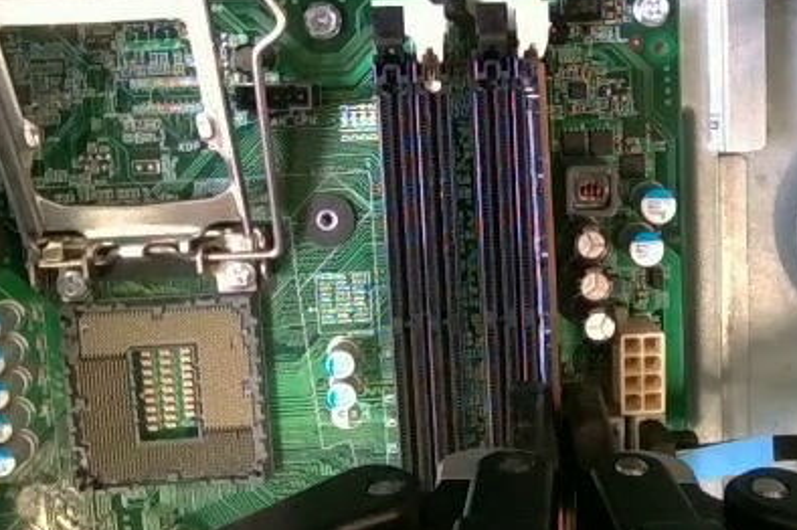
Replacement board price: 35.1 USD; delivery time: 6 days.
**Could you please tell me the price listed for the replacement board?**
35.1 USD

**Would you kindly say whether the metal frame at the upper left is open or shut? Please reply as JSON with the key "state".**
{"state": "open"}

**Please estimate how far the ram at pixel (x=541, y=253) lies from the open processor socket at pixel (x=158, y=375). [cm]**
I'd say 9.0cm.

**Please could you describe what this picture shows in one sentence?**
A green computer circuit board with an empty square socket, a raised metal frame and long dark slots is seen from above, with black gripper fingers at the bottom edge.

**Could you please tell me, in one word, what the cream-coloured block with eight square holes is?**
Connector

